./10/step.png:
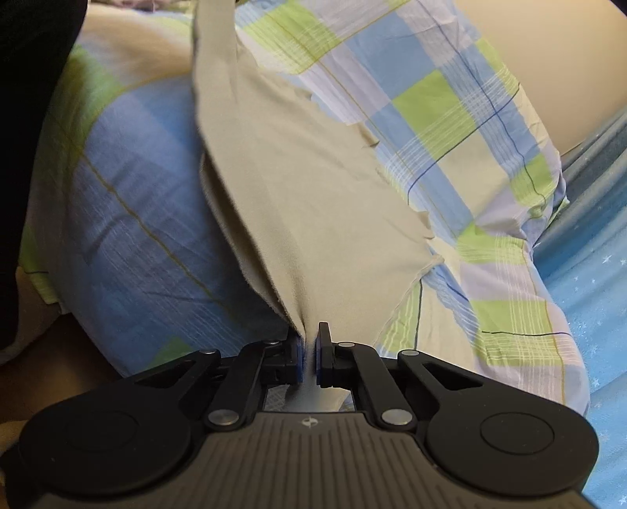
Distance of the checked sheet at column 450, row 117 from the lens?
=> ~22.7 inches
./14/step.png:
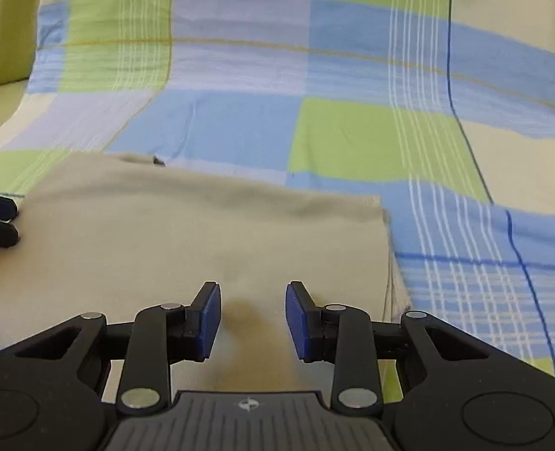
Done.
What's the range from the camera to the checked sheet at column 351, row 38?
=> ~15.9 inches
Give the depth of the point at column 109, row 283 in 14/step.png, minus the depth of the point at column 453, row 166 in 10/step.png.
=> -17.8 inches
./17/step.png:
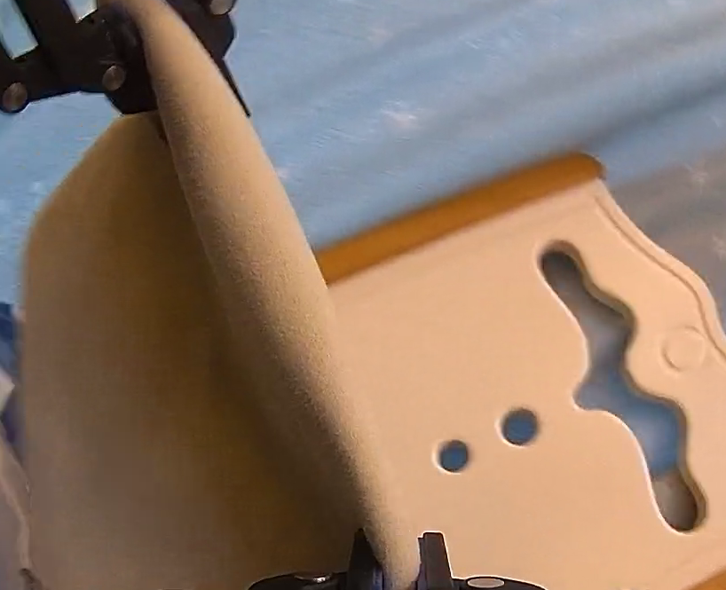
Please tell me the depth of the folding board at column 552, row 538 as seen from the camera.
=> ~14.8 inches
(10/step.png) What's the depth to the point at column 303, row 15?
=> ~19.4 inches
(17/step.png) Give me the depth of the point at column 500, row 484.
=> ~15.9 inches
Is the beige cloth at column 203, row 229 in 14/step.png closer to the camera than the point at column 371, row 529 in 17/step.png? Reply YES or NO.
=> NO
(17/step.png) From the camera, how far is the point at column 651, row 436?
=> ~15.7 inches
